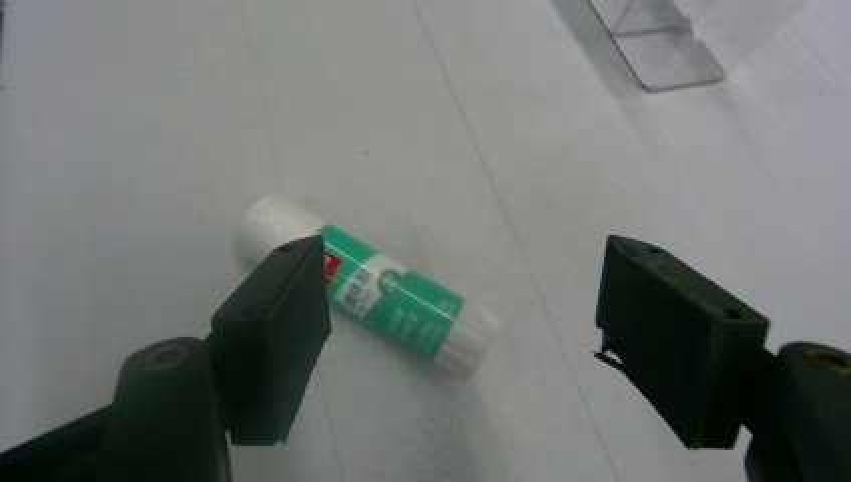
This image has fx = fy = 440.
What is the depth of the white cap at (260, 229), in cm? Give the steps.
Real size ≈ 2.4 cm
Opposite edges: (238, 240), (301, 209)
Size in the image = √((301 − 238)² + (240 − 209)²) = 70 px
Depth = focal length × real size / size in the image = 440 × 2.4 / 70 = 15.1 cm
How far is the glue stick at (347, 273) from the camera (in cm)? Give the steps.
Real size ≈ 9.4 cm
Opposite edges: (246, 217), (486, 351)
Size in the image = √((486 − 246)² + (351 − 217)²) = 275 px
Depth = focal length × real size / size in the image = 440 × 9.4 / 275 = 15.0 cm
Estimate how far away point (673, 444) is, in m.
0.16
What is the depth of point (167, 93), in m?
0.20
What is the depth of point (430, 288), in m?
0.15
